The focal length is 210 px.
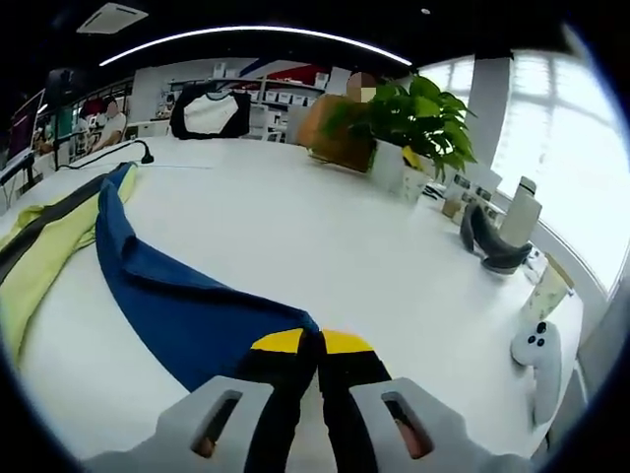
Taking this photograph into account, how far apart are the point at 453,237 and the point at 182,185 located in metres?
0.520

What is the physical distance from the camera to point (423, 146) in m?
0.444

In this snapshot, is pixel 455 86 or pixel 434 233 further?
pixel 455 86

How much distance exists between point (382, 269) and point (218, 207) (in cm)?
21.8

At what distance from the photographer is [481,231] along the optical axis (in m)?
0.333

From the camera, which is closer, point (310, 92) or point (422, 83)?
point (422, 83)

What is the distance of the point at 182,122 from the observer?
824 millimetres

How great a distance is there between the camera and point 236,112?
34.85 inches

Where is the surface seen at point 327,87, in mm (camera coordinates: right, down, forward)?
(341, -3477, 3954)

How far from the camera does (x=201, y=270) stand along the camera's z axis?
15.6 cm

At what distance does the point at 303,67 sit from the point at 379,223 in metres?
5.275

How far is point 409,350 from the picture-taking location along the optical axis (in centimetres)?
12.9

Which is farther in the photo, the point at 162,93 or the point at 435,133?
the point at 162,93

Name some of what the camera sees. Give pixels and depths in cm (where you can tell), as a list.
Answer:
- potted plant (418, 113): 37.9 cm
- white controller (536, 355)
- bottle (519, 212)
- blue sleeve (187, 315): 11.8 cm

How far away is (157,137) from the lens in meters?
0.772

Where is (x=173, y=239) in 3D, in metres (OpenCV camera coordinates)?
(-0.142, 0.004, 0.179)

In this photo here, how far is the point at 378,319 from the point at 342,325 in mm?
33

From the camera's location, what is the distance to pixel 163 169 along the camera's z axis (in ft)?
1.156
